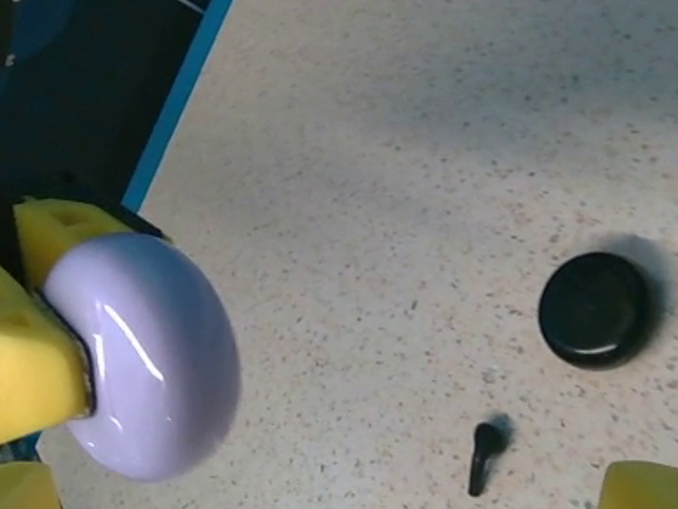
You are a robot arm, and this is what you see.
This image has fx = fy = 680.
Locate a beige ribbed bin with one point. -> Not visible
Do you have the lilac round charging case in sight? Reply YES or NO. -> YES
Which one is more distant from the lens: the black earbud or the surface at (x=244, y=77)? -> The surface at (x=244, y=77)
